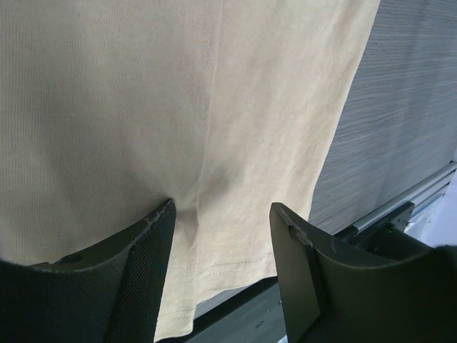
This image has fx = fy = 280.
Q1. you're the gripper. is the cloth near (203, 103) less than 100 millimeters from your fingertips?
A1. yes

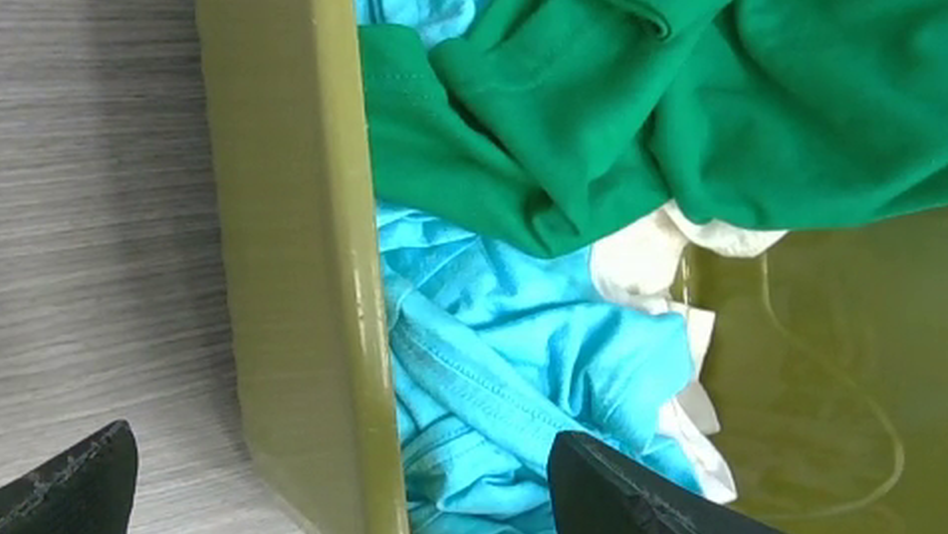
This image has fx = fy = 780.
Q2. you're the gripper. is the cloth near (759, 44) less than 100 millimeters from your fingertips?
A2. no

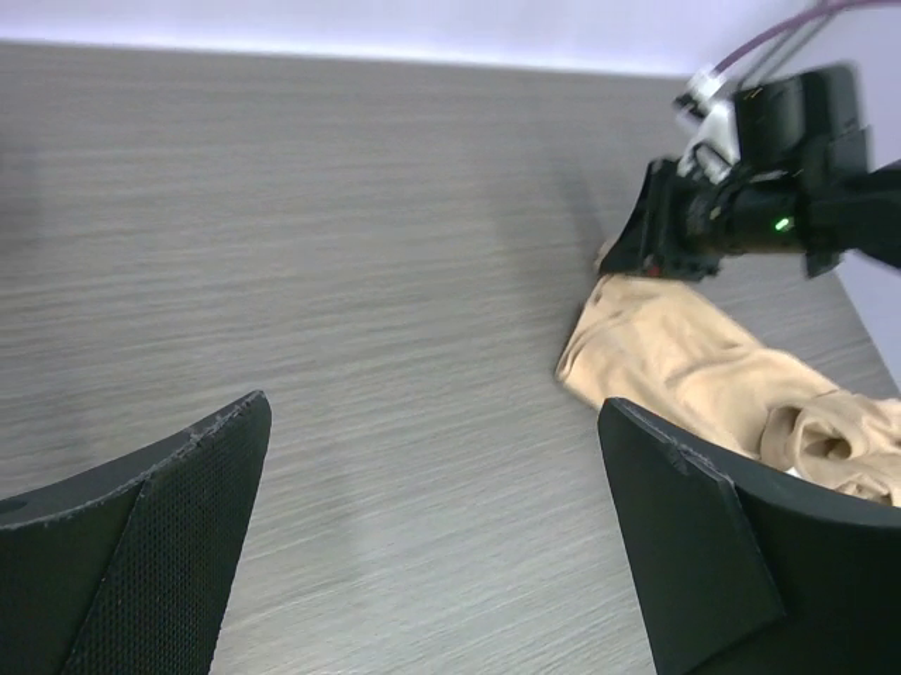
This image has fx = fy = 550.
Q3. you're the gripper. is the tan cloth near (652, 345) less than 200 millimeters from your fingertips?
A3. no

